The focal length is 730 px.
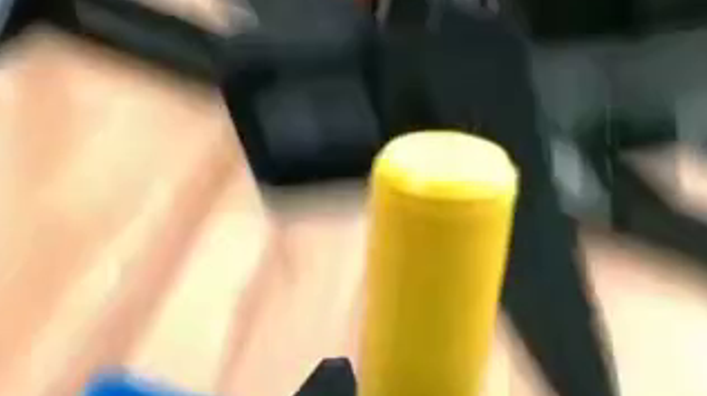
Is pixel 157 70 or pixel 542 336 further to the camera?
pixel 157 70

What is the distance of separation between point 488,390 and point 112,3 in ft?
1.300

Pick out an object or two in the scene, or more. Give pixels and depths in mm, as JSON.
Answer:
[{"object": "yellow marker", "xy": [435, 323], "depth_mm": 56}]

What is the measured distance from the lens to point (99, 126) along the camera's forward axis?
1.497ft

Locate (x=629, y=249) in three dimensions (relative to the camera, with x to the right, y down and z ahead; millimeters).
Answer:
(199, 39, 544)

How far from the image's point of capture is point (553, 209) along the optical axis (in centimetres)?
13.3

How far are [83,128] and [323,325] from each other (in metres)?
0.202

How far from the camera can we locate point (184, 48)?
1.758ft

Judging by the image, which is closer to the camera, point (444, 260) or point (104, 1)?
point (444, 260)

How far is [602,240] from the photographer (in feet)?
1.778

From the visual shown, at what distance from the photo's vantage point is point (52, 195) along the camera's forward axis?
0.392 m

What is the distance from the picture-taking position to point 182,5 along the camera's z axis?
59.2 cm

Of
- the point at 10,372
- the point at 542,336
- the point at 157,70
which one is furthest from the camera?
the point at 157,70

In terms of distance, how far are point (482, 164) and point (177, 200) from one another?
386mm

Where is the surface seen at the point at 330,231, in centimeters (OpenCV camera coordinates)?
(-1.6, 2.1, 44.8)

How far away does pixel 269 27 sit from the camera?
150 millimetres

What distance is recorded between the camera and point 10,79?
0.464 metres

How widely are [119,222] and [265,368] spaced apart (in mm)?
121
